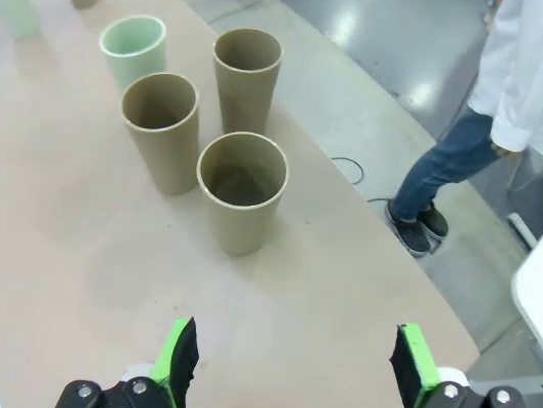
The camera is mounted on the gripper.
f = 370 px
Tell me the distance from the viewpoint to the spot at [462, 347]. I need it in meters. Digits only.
0.442
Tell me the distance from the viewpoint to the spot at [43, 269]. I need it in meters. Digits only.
0.435
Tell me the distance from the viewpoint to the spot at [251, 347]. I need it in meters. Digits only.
0.423
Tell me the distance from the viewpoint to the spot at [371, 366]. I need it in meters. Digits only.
0.424
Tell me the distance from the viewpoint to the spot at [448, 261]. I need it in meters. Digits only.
1.468
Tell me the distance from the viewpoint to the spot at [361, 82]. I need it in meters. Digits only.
1.884
